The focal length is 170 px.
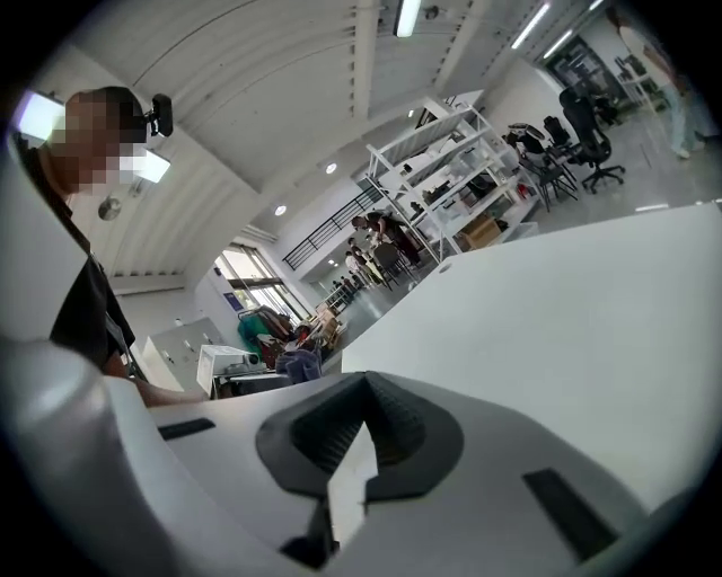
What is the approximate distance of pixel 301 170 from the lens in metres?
2.223

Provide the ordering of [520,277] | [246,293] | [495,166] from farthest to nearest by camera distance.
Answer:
[246,293] > [495,166] > [520,277]

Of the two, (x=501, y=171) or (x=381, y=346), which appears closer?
(x=381, y=346)

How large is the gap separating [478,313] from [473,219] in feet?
7.413

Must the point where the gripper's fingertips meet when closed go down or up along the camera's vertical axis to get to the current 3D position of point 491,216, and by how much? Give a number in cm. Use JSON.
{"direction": "up", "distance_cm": 94.5}

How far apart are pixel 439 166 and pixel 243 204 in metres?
3.071

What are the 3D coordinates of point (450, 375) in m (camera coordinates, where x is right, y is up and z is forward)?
(0.138, -0.142, 0.237)

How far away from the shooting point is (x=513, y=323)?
8.48 inches

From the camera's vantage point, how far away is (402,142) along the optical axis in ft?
5.903

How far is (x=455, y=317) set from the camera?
35.2 centimetres

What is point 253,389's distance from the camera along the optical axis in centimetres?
19.6

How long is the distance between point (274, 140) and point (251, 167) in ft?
1.601

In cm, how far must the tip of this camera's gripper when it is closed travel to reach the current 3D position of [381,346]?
40.7

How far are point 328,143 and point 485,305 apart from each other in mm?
3102

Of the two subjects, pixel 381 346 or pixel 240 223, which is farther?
pixel 240 223

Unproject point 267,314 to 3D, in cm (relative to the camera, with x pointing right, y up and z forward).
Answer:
(-192.7, -56.4, 311.9)

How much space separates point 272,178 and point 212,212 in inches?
40.04

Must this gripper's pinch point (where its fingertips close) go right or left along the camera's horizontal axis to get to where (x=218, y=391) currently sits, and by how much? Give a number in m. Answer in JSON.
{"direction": "left", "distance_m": 0.216}

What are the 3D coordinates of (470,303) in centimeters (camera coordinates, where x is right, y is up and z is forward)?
(24.0, -3.8, 34.5)

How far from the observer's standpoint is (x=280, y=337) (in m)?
2.981

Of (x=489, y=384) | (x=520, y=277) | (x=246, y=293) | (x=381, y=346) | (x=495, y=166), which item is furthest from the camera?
(x=246, y=293)

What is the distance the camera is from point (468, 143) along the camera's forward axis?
5.876 feet

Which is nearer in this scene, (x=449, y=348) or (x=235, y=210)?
(x=449, y=348)

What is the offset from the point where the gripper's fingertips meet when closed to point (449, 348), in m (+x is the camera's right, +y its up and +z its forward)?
(0.167, -0.063, 0.182)

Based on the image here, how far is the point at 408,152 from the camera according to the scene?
7.366 ft

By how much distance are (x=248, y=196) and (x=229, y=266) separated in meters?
3.067

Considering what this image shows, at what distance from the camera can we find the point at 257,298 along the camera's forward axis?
450.7 cm
